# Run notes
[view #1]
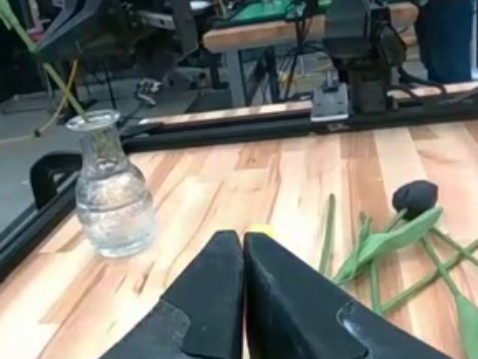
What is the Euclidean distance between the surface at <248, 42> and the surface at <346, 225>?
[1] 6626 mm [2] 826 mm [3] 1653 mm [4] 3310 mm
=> [3] 1653 mm
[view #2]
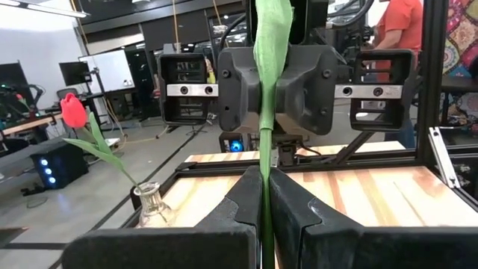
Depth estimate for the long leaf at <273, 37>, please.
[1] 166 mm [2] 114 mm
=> [2] 114 mm
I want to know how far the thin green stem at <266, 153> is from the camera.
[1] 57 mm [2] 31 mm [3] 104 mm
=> [3] 104 mm
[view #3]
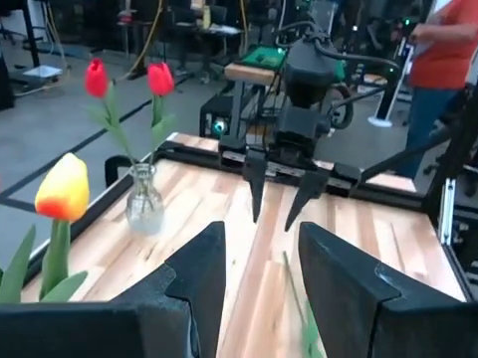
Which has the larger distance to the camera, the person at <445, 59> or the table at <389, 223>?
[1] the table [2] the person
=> [2] the person
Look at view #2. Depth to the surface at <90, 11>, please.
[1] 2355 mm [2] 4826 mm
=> [2] 4826 mm
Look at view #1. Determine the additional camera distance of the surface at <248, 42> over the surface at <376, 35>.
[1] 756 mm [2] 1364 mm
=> [2] 1364 mm
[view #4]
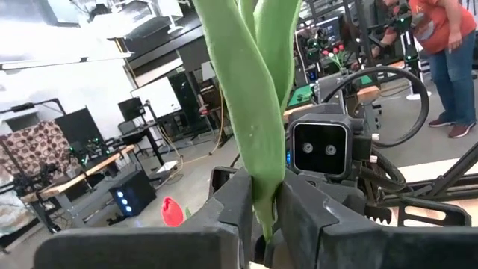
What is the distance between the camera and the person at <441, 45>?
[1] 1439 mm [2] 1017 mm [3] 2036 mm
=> [3] 2036 mm
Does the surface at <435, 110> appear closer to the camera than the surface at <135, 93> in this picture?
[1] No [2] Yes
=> [2] Yes
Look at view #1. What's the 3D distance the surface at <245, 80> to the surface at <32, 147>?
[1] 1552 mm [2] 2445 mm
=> [2] 2445 mm
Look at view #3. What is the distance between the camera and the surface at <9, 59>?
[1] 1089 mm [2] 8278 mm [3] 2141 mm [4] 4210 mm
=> [4] 4210 mm
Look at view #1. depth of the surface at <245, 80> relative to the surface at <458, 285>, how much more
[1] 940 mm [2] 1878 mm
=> [2] 1878 mm
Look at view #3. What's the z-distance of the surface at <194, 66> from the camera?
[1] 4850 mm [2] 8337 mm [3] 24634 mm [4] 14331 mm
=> [1] 4850 mm
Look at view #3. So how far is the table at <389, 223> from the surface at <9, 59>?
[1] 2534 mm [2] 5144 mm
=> [2] 5144 mm
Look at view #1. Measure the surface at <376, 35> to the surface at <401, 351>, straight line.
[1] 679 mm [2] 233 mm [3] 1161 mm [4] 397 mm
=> [1] 679 mm
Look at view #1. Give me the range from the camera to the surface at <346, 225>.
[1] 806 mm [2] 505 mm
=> [2] 505 mm
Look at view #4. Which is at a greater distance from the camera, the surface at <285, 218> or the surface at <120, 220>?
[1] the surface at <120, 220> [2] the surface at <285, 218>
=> [1] the surface at <120, 220>
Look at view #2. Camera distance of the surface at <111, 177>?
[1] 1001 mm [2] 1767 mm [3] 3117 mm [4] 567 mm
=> [3] 3117 mm
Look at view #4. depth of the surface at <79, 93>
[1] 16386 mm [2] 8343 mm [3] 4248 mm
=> [3] 4248 mm
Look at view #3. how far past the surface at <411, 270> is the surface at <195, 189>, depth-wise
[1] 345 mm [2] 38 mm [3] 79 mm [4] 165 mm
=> [4] 165 mm
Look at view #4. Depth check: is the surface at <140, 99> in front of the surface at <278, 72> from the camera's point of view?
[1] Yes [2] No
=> [2] No
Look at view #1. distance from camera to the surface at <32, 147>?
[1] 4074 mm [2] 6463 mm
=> [1] 4074 mm
